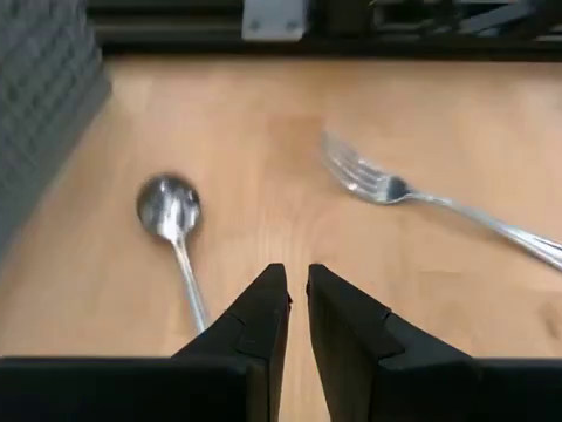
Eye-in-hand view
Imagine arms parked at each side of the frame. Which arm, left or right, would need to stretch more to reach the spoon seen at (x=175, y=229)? right
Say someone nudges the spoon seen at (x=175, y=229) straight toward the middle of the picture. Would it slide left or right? right
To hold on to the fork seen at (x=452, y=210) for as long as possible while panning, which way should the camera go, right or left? right
